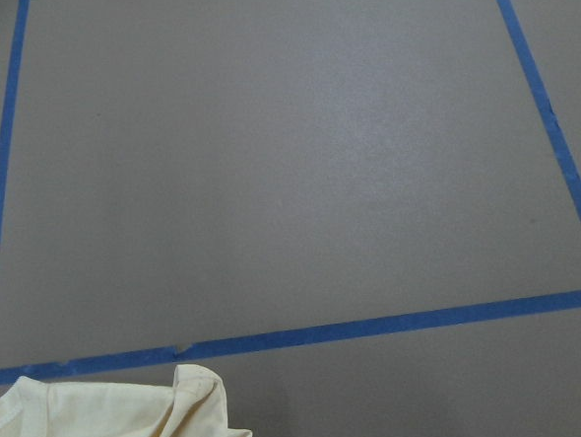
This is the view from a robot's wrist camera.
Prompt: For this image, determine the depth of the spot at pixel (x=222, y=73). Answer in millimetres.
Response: 356 mm

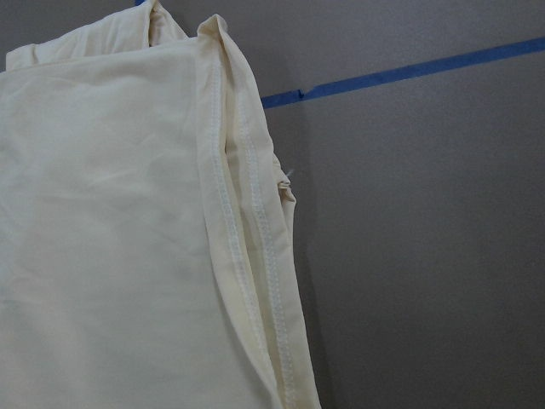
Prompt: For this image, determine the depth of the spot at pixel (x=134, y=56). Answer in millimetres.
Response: 316 mm

